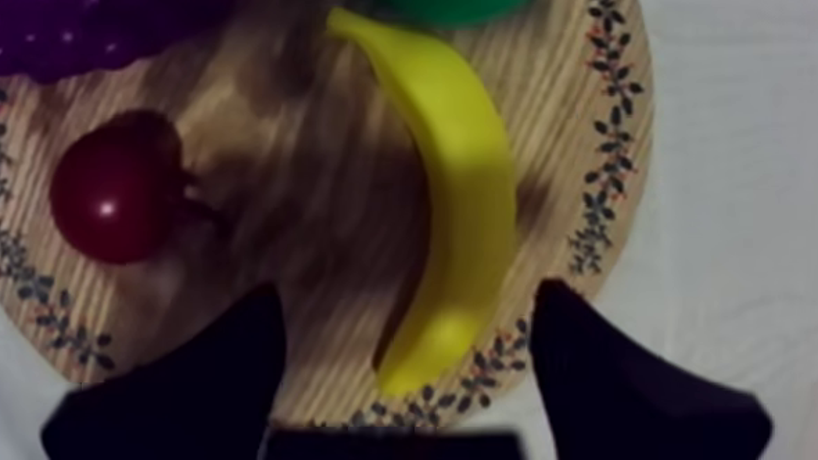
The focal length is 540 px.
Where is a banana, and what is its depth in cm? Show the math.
Pixel: (429, 81)
Edge pixels: (411, 30), (458, 361)
Size in the image = sqrt((458 - 411)^2 + (361 - 30)^2) = 334 px
Real size: about 12.2 cm
Depth = focal length * real size / size in the image = 540 * 12.2 / 334 = 19.7 cm
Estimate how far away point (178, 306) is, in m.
0.19
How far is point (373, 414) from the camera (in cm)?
21.7
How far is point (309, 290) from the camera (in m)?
0.21
